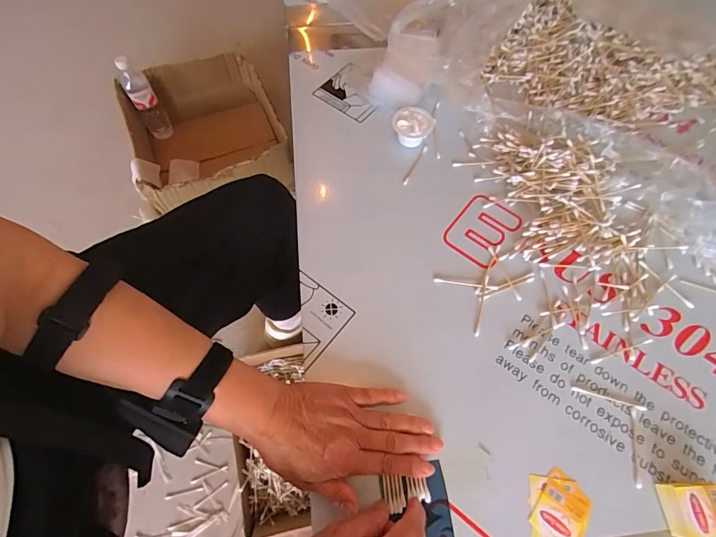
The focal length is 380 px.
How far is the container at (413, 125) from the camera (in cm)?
51.9
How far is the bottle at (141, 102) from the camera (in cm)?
104.1
